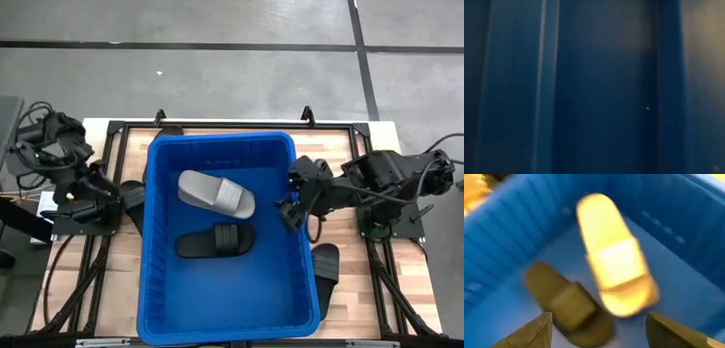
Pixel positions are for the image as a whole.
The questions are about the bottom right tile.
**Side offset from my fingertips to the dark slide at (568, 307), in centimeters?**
2.9 cm left

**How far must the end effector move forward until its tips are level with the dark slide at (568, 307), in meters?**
0.313 m

